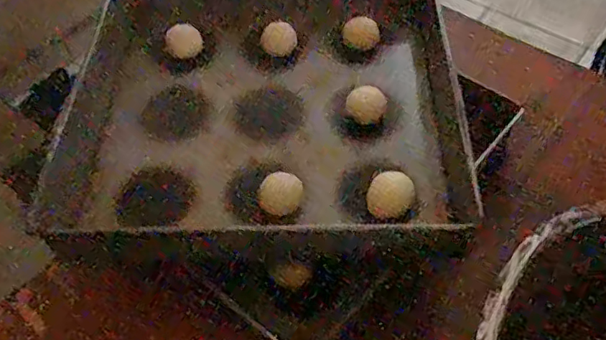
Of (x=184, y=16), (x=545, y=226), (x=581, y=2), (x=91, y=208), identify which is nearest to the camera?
(x=545, y=226)

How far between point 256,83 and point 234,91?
0.03 meters

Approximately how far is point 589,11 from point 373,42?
5.559 feet

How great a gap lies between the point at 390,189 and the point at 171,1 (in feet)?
1.18

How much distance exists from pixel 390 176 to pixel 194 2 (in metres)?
0.34

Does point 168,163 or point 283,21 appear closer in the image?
point 168,163

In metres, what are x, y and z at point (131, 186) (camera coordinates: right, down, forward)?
(-0.180, 0.017, 0.577)

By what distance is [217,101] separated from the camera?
66.4 cm

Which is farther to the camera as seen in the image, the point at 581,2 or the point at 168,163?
the point at 581,2

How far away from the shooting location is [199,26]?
0.71 metres

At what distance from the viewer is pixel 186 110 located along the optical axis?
0.64m

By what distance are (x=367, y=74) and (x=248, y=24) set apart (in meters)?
0.17

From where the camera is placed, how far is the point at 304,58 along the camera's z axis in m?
0.72

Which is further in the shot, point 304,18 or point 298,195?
point 304,18

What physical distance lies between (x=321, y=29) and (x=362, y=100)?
13.6 centimetres

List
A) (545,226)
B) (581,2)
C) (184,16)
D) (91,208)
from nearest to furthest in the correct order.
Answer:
(545,226) < (91,208) < (184,16) < (581,2)

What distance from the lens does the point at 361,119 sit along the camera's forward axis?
64.6 centimetres

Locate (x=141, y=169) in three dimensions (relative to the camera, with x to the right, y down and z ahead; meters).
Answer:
(-0.171, 0.000, 0.584)

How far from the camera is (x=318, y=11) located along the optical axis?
0.72 meters

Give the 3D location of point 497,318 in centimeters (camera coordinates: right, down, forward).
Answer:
(15.7, 12.0, 44.5)

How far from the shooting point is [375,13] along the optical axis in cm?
72.2

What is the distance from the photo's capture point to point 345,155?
63.9cm

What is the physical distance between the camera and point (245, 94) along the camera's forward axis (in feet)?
2.23
